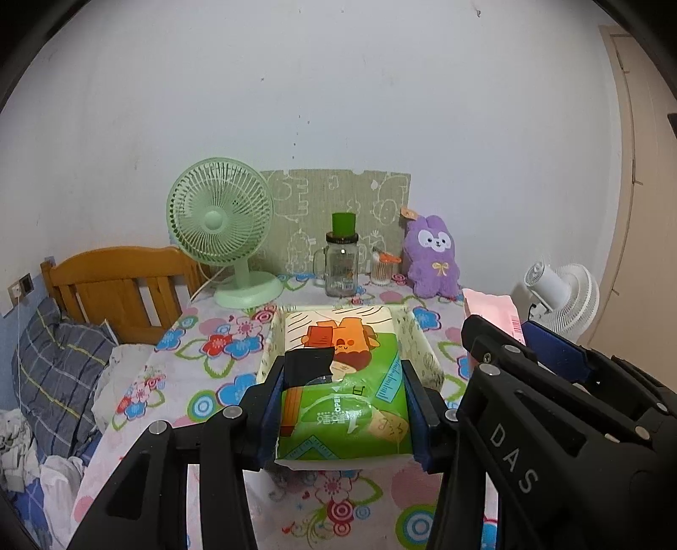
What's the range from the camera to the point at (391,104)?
about 519 mm

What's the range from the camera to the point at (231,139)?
about 534 mm

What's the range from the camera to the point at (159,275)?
about 649 mm

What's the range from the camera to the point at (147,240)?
about 625 mm

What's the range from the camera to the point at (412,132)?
about 557 mm

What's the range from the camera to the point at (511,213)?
about 668 mm

